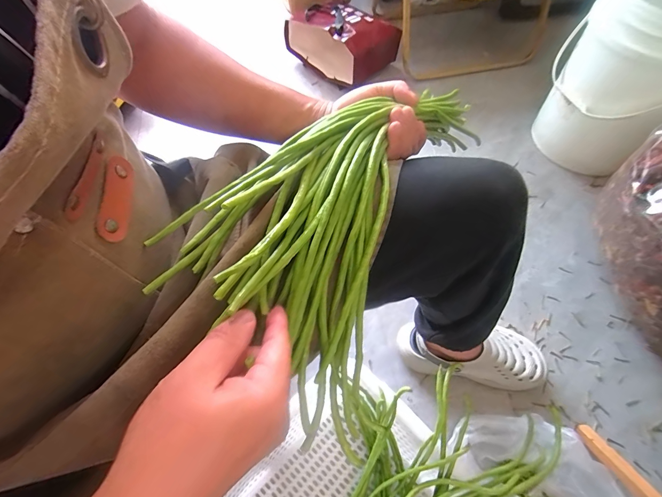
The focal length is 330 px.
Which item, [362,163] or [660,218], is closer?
[362,163]

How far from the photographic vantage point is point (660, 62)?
641mm

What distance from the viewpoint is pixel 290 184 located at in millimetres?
286

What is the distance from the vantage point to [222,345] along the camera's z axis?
0.202 meters

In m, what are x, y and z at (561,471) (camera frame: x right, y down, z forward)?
(0.392, 0.379, 0.567)

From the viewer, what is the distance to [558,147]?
926 millimetres

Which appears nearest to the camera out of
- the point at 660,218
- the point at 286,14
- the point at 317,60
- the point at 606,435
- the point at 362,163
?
the point at 362,163

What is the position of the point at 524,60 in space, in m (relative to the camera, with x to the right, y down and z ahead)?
(0.635, -0.615, 1.092)

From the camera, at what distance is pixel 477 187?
0.311 m

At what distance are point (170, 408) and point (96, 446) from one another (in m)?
0.076

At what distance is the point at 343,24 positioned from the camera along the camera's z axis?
1053 mm

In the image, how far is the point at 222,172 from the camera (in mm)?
320

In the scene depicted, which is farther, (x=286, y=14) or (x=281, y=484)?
(x=286, y=14)

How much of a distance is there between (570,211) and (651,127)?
229 millimetres

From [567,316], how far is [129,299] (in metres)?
0.834

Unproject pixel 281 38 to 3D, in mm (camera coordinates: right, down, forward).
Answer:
(-364, -1547, 2453)

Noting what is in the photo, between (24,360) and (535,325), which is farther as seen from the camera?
(535,325)

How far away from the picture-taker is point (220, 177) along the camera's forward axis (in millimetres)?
315

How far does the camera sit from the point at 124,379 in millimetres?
205

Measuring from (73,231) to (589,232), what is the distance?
0.998 meters

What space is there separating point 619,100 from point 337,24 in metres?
0.786

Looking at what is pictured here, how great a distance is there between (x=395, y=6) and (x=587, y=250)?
3.655ft

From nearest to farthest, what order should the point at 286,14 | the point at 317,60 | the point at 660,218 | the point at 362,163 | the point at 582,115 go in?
the point at 362,163
the point at 660,218
the point at 582,115
the point at 317,60
the point at 286,14
